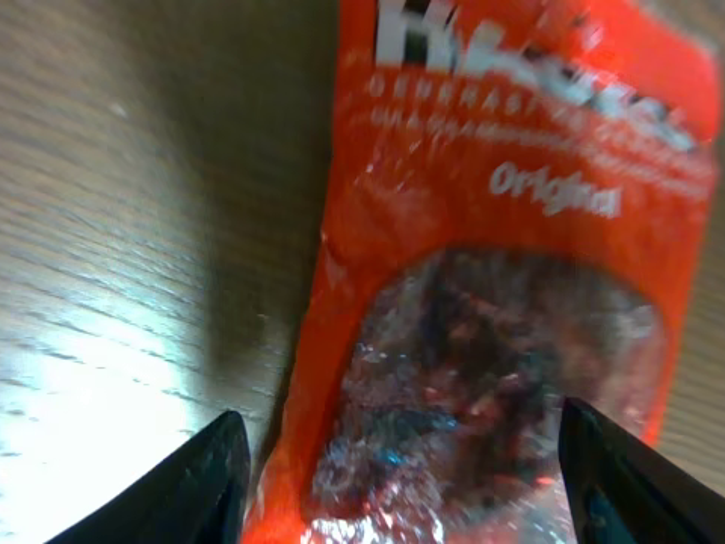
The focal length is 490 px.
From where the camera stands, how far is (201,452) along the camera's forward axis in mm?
78

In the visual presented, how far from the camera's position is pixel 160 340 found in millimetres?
121

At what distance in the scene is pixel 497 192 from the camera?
10.1 centimetres

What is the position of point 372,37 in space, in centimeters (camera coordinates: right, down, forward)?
(0.2, -4.7, 9.6)

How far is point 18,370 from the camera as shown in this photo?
0.115 meters

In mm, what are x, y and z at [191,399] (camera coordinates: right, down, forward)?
(-42, 31, 123)

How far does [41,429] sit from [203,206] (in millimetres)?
63

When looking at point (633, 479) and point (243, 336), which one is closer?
point (633, 479)

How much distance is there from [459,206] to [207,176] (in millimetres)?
61

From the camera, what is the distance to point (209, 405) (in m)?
0.124

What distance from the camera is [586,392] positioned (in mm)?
108

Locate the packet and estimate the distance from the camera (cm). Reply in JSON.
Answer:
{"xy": [502, 259], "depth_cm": 10.2}

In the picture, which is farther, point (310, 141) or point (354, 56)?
point (310, 141)

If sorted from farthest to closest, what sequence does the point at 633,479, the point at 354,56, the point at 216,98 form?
the point at 216,98 → the point at 354,56 → the point at 633,479

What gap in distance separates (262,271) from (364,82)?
0.173 feet

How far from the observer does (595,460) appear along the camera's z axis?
0.251ft

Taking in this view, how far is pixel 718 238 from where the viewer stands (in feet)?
0.501

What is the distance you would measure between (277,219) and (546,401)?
0.077 meters
